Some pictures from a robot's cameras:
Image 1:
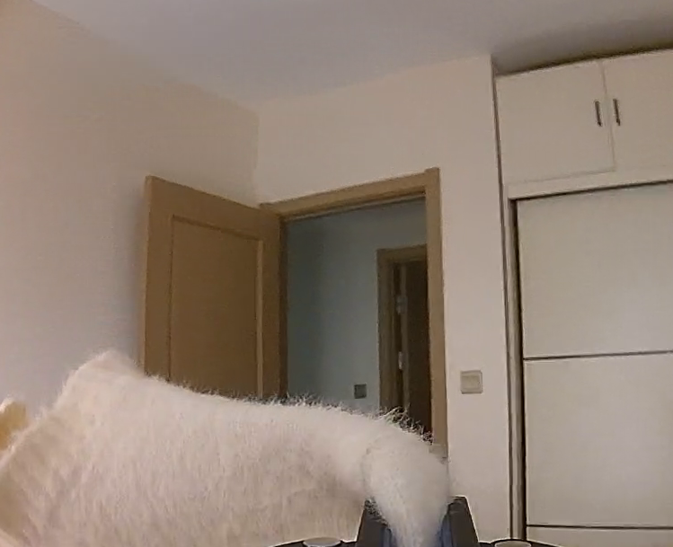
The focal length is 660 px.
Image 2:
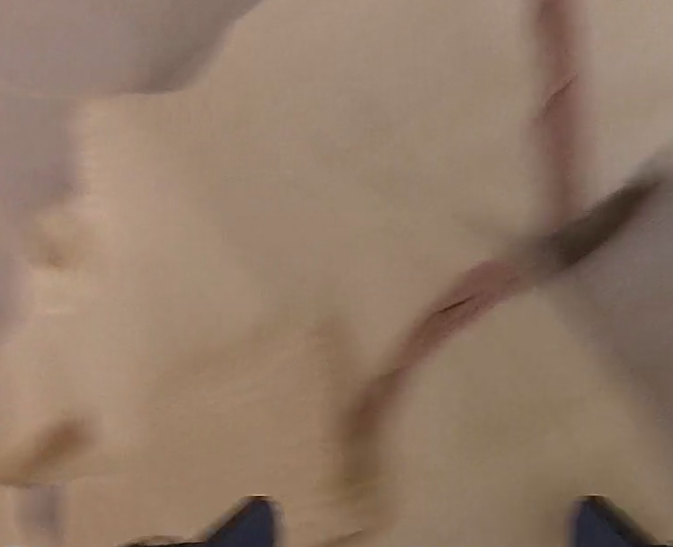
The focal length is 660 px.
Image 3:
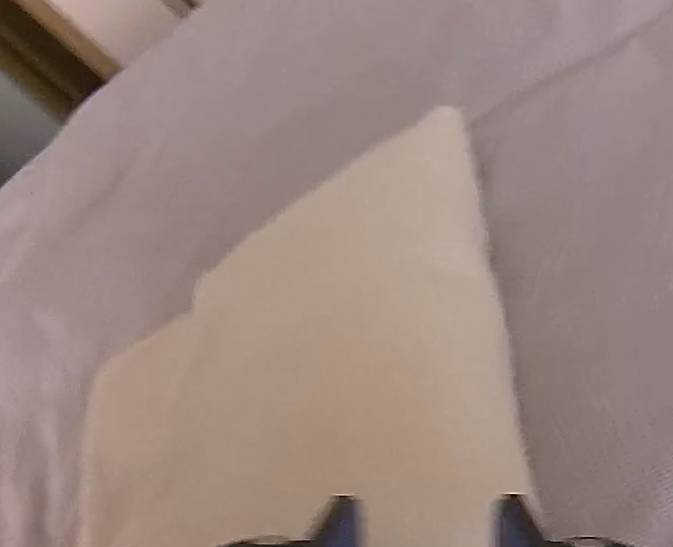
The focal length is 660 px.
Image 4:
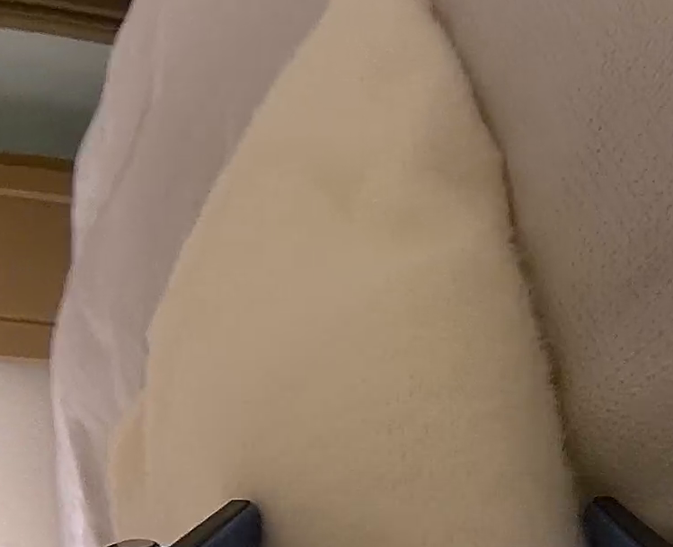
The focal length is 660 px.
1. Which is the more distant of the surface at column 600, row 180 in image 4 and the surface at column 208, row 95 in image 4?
the surface at column 208, row 95 in image 4
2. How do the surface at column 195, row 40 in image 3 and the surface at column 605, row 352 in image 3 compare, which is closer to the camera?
the surface at column 605, row 352 in image 3
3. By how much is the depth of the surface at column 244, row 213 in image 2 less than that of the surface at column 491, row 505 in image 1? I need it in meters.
2.26 metres
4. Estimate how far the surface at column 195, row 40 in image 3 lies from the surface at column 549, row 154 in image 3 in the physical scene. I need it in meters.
0.74 metres
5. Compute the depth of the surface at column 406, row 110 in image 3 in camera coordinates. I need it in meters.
0.44 metres
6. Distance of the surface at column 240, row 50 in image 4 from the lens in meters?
0.41 metres
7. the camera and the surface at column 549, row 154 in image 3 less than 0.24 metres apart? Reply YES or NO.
NO
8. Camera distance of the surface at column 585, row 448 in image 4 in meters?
0.13 metres
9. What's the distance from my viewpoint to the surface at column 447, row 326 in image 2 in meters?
0.20 metres
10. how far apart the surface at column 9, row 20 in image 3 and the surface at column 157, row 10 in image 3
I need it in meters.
1.13 metres
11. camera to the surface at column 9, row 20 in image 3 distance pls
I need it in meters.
2.44 metres
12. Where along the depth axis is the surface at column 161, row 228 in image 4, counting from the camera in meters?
0.48 metres
